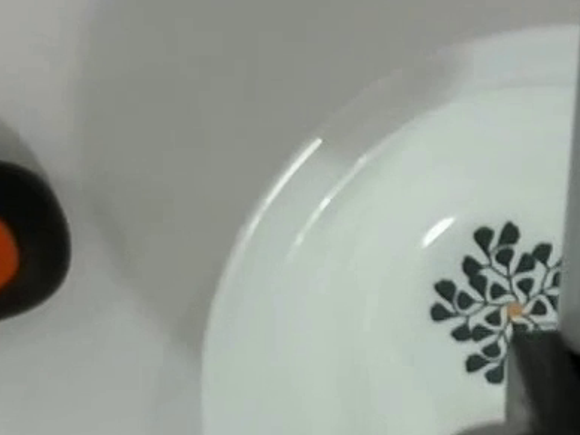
Prompt: So how far away from us is the white bowl located at [319, 343] in this picture, in m?
Response: 0.265 meters

Prompt: Work out how far the white bowl located at [319, 343] is from the spot at [75, 148]. In m, please.
Response: 0.075 meters

Prompt: Checking: how far is the spot at [75, 148] from my camera right now, in m?
Response: 0.273 meters

